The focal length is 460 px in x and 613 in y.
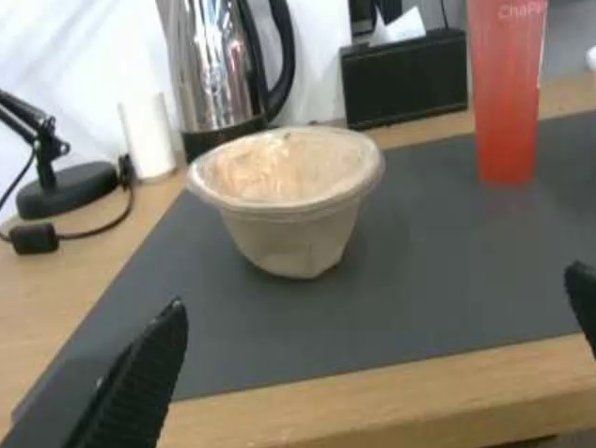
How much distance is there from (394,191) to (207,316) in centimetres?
24.4

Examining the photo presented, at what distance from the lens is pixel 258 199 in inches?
18.86

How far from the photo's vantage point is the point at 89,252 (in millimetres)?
553

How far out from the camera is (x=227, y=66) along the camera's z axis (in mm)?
750

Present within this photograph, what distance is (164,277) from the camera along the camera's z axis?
447 millimetres

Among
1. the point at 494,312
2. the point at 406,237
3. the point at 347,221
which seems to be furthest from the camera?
the point at 406,237

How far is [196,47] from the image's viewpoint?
739 millimetres

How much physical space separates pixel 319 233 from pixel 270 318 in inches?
2.39

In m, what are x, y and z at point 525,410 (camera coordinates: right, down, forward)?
(0.123, 0.076, 0.236)

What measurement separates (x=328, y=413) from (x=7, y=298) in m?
0.39

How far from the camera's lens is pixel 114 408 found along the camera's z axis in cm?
8.9

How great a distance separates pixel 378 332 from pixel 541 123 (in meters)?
0.45

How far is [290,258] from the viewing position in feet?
1.21

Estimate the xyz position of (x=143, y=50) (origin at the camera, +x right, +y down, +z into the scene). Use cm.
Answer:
(-28.8, -24.2, 90.4)

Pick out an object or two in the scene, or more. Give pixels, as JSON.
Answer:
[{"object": "beige paper bowl", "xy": [290, 197]}]

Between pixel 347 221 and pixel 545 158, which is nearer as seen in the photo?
pixel 347 221

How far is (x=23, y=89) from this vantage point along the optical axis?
947mm

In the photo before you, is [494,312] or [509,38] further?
[509,38]
